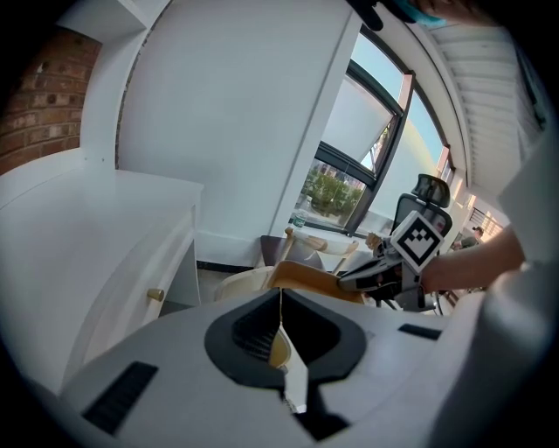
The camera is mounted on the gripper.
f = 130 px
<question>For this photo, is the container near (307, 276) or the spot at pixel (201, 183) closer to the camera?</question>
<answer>container near (307, 276)</answer>
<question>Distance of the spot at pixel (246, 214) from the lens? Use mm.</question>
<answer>788</answer>
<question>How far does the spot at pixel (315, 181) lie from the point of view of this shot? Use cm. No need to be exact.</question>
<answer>116</answer>
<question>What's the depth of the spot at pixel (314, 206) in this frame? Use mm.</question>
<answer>1296</answer>
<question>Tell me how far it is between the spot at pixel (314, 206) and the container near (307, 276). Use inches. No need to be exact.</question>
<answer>44</answer>
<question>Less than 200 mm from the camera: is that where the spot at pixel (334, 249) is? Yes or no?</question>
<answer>No.</answer>
